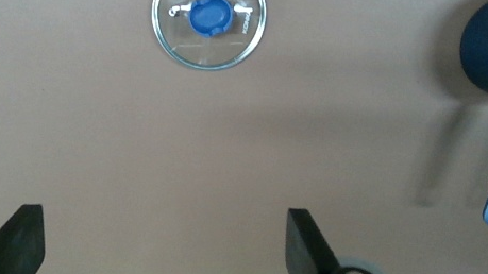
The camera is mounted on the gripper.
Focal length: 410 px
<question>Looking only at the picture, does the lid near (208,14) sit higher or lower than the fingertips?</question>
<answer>The lid near (208,14) is higher in the picture.</answer>
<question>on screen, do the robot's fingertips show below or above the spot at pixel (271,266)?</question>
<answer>In the picture, the robot's fingertips are above the spot at pixel (271,266).</answer>
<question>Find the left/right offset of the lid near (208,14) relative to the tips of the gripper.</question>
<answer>It comes to 3.4 centimetres to the right.</answer>
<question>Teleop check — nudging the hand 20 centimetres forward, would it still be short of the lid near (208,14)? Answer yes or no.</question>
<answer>Yes</answer>
